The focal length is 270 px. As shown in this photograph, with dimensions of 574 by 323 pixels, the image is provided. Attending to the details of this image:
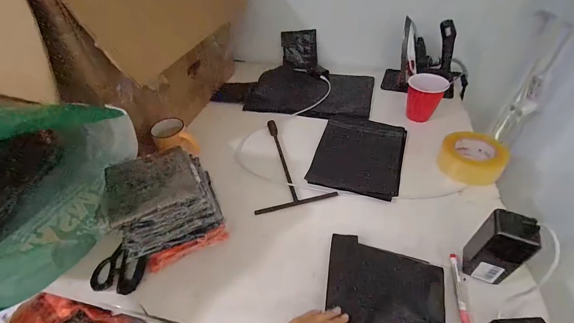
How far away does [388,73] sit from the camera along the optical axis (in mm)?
947

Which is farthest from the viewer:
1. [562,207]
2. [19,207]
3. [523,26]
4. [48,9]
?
[523,26]

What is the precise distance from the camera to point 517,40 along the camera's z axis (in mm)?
834

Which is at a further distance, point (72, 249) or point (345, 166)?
point (345, 166)

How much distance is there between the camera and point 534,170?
2.229 ft

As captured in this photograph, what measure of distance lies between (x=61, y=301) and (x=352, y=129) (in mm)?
924

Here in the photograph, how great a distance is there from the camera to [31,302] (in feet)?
2.353

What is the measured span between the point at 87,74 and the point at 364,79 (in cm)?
77.8

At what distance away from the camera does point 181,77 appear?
0.736 metres

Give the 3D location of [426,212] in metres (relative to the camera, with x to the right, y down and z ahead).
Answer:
(0.287, 0.106, 0.558)

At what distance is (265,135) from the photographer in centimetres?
73.9

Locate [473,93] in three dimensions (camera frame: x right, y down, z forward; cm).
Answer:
(67.1, -24.4, 97.2)

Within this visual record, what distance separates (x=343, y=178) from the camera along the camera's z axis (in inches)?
24.25

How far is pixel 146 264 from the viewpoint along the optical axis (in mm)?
475

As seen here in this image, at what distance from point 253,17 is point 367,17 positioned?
0.393m

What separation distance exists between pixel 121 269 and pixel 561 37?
1.084 meters

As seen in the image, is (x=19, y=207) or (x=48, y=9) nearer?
(x=48, y=9)

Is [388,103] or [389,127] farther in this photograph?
[388,103]

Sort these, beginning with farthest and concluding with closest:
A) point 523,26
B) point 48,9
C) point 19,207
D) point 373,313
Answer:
1. point 523,26
2. point 19,207
3. point 48,9
4. point 373,313

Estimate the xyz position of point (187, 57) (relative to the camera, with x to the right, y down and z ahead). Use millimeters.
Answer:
(-271, -282, 735)

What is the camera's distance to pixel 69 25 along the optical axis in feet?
1.507

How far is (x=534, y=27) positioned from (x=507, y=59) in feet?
0.342

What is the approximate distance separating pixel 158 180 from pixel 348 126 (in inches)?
19.77
